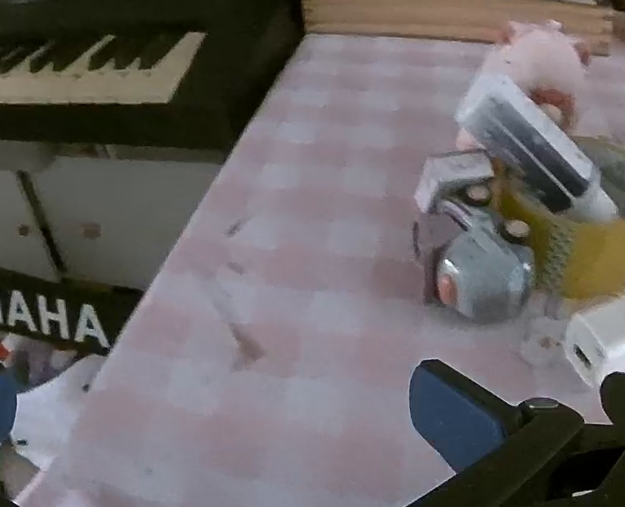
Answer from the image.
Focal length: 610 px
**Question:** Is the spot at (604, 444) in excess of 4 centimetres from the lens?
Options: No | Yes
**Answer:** Yes

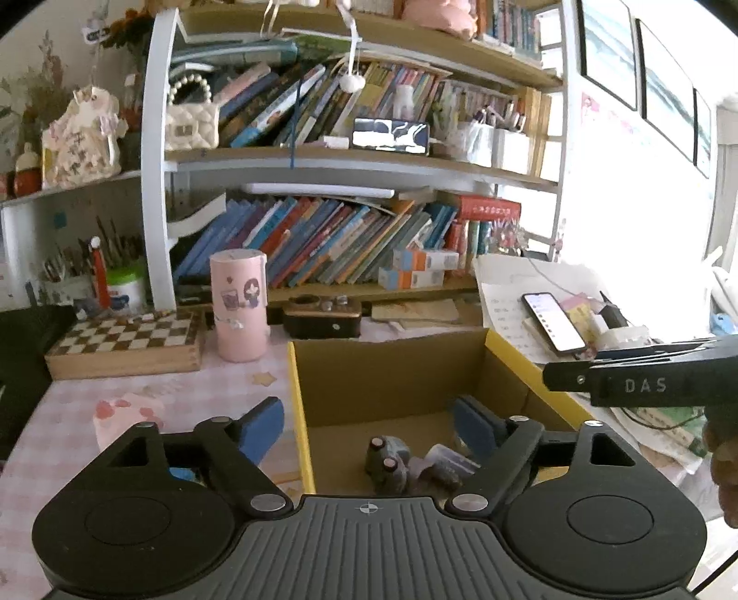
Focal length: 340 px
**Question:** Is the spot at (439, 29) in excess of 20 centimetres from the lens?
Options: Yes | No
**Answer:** Yes

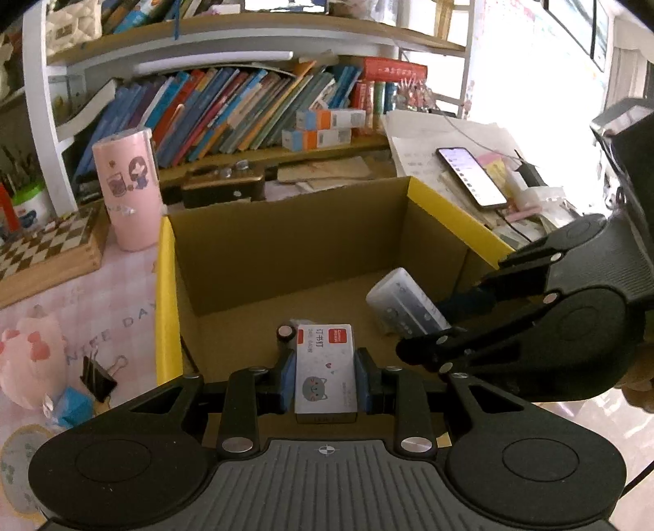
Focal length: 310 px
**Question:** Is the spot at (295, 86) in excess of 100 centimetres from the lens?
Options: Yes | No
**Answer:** No

